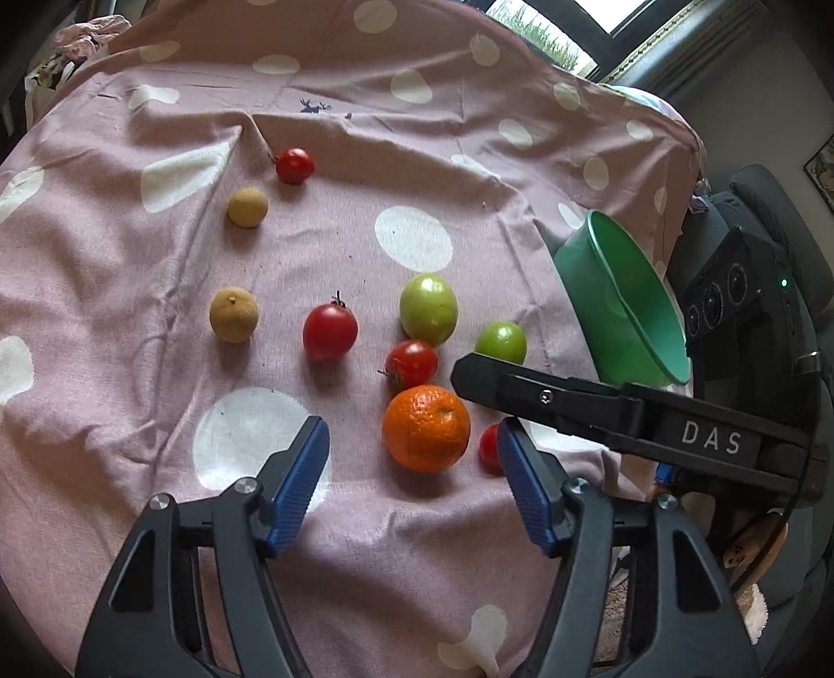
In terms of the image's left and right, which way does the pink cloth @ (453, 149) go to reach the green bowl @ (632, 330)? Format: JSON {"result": "right"}
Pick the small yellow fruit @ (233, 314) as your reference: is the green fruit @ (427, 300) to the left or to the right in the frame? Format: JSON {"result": "right"}
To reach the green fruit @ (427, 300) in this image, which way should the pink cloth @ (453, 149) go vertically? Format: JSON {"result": "down"}
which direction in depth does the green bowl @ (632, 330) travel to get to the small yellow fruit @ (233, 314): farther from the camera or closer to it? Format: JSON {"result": "closer"}
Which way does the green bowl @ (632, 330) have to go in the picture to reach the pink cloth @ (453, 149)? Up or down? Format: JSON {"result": "up"}
